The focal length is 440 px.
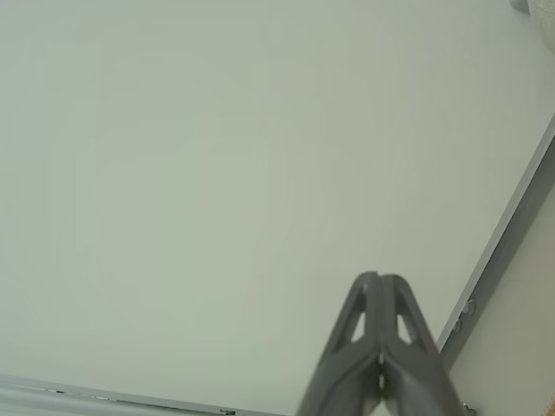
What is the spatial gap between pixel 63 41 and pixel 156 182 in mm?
236

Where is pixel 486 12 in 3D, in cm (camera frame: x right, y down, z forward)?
(30.8, -29.3, 62.9)

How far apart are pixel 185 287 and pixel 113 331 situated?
190 millimetres

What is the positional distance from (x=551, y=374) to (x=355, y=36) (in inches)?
24.33

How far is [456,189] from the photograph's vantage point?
29.49 inches

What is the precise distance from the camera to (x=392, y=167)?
745 millimetres

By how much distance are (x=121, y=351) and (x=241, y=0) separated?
2.348 ft

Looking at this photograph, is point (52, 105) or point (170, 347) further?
point (170, 347)

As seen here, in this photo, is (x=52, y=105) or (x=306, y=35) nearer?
(x=306, y=35)

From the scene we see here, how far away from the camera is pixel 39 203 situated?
2.703ft

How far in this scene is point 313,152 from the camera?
2.457ft

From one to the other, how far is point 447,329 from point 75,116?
2.593 ft

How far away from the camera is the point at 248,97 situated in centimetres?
72.3

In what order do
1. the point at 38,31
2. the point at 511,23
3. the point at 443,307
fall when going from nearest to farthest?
the point at 511,23, the point at 38,31, the point at 443,307

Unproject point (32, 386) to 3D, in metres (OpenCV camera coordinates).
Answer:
(-0.513, 0.380, 0.999)

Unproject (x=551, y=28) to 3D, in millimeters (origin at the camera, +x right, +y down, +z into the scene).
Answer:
(234, -157, 353)

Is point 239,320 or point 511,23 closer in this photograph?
point 511,23

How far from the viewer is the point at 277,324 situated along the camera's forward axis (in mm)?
907

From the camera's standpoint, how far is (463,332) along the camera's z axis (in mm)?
937

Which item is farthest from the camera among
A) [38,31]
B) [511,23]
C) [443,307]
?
[443,307]

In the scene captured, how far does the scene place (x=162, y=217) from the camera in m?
0.820

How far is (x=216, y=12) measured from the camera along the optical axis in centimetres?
67.9

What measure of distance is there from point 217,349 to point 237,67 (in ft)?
1.860
